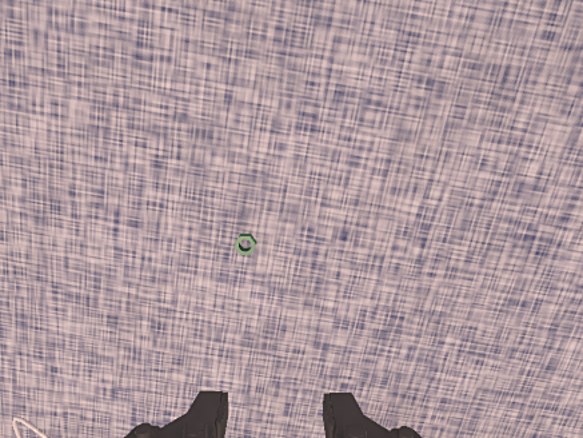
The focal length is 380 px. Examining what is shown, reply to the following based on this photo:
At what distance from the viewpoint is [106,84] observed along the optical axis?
23.5cm

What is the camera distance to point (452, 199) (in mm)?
252

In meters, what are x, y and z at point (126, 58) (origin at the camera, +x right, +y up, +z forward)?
(-0.100, 0.097, 0.231)

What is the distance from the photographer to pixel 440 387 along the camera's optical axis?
0.944 ft

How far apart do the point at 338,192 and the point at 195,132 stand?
99 mm

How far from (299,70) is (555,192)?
0.180 meters

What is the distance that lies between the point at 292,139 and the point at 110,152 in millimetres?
118

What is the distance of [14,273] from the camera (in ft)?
0.873

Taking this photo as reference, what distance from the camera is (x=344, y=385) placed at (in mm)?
287

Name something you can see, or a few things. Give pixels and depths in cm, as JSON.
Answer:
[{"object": "nut", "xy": [242, 249], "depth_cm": 25.7}]

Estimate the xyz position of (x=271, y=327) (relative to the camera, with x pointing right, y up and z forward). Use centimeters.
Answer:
(-1.5, -7.9, 27.6)

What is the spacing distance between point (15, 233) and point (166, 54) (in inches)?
6.29

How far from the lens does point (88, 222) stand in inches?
10.10

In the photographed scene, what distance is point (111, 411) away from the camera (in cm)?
29.5

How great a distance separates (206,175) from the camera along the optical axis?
249 mm
